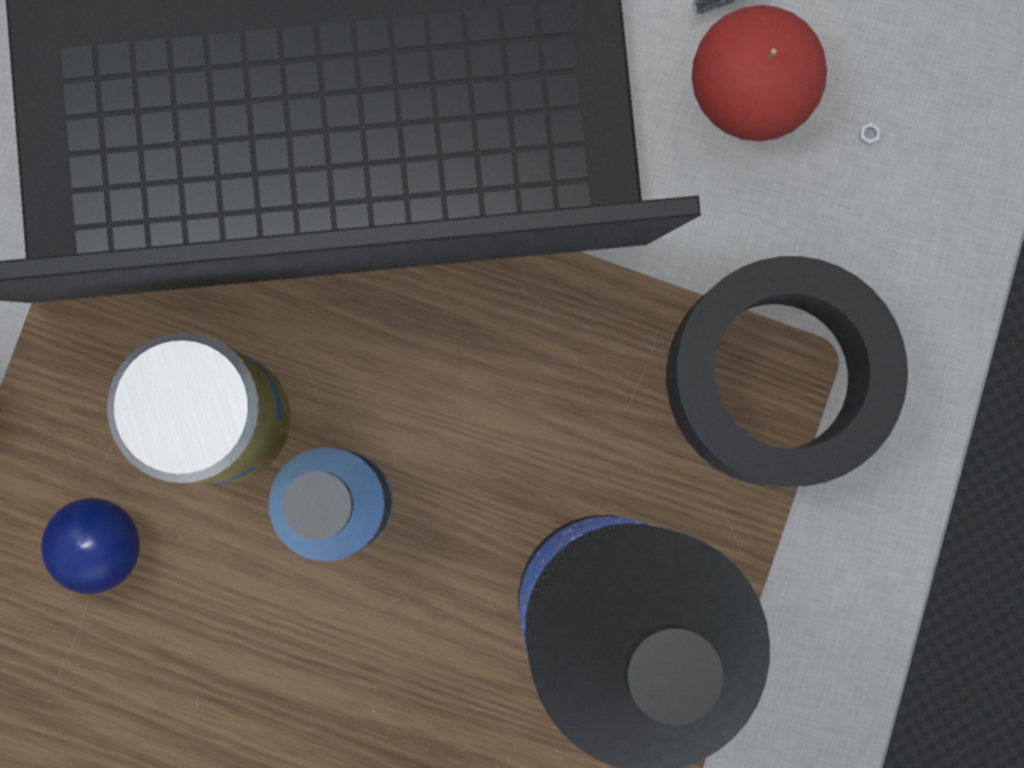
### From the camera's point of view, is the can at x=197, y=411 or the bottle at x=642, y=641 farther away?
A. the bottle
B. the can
B

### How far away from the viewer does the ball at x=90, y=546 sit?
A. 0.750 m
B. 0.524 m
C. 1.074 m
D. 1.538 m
A

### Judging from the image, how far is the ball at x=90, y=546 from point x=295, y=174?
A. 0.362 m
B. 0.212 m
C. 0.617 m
B

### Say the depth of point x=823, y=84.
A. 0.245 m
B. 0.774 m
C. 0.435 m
B

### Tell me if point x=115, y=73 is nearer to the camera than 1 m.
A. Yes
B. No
A

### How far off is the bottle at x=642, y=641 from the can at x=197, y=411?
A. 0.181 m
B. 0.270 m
B

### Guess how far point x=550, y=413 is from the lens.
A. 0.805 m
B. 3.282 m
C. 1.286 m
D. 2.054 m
A

